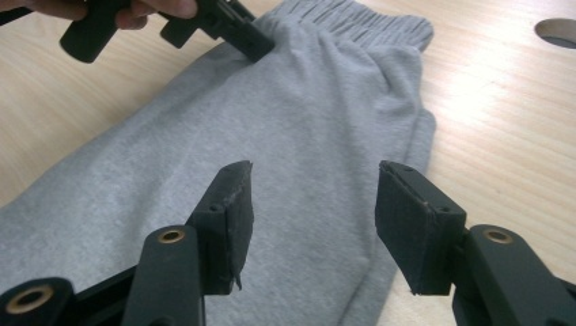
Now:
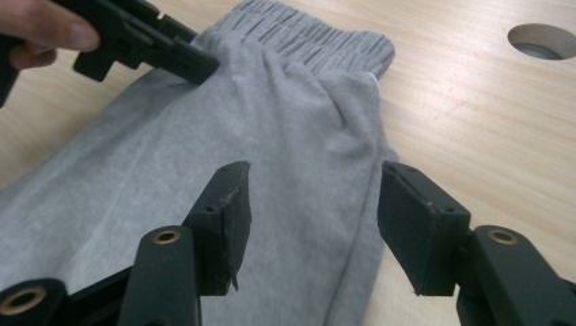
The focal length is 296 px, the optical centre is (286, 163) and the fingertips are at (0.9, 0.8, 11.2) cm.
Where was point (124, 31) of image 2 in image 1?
[216, 6]
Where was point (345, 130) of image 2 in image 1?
[391, 93]
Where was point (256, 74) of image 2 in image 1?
[311, 49]
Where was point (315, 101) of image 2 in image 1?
[366, 68]
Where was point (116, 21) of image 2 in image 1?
out of view
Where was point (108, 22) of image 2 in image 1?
out of view
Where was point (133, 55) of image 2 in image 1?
[216, 27]
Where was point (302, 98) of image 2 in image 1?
[355, 66]
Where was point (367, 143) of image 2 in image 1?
[411, 102]
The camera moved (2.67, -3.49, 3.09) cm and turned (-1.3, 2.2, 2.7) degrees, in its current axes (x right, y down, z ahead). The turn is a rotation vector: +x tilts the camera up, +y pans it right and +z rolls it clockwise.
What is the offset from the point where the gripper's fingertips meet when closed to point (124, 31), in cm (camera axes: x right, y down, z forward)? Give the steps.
Match in image 1: (216, 6)
Lens distortion: small
Without the rotation = (216, 6) rotated by (1.3, -2.2, -2.7) degrees = (195, -1)
Disparity in x = 195 - 124 = 71 px
Pixels from centre = 195 - 286 = -91 px
Depth = (focal length * move right - pixels from centre * move ahead) / disparity = (296 * 2.67 - (-91) * 3.09) / 71 = (790.32 - (-281.19)) / 71 = 1071.51 / 71 = 15.1 cm
Right of the camera ~ -8.4 cm
Down from the camera ~ -6.8 cm
From the fingertips = (right, down, depth) - fingertips = (-8.4, -6.8, 15.1) - (0.9, 0.8, 11.2) = (-9.3, -7.6, 3.9) cm
Between the fingers? no
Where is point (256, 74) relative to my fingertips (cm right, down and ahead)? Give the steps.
Match in image 1: (311, 49)
Lens distortion: small
Without the rotation = (311, 49) rotated by (1.3, -2.2, -2.7) degrees = (294, 41)
Disparity in x = 294 - 256 = 38 px
Pixels from centre = 294 - 286 = 8 px
Depth = (focal length * move right - pixels from centre * move ahead) / disparity = (296 * 2.67 - 8 * 3.09) / 38 = (790.32 - 24.72) / 38 = 765.6 / 38 = 20.1 cm
Right of the camera = (x - centre x) * depth / focal length = (256 - 286) * 20.1 / 296 = -2.0 cm
Down from the camera = (y - centre y) * depth / focal length = (74 - 163) * 20.1 / 296 = -6.0 cm
From the fingertips = (right, down, depth) - fingertips = (-2.0, -6.0, 20.1) - (0.9, 0.8, 11.2) = (-2.9, -6.8, 8.9) cm
Between the fingers? no
